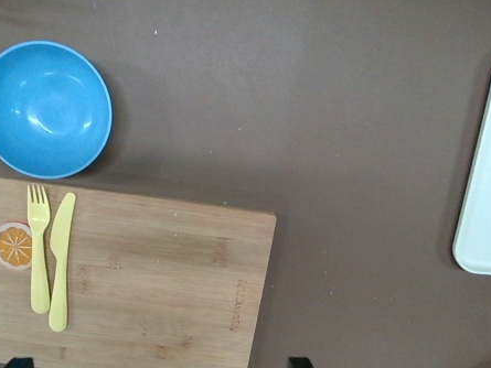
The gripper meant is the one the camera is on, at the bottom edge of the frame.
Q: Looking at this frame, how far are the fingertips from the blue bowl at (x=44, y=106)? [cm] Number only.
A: 37.1
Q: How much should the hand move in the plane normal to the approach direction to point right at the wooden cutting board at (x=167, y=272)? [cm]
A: left by 1.6, down by 4.7
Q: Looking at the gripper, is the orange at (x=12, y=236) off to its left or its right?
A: left
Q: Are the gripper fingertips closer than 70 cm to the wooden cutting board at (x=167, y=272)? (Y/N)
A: Y
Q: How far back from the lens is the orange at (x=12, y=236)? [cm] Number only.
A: 49.1
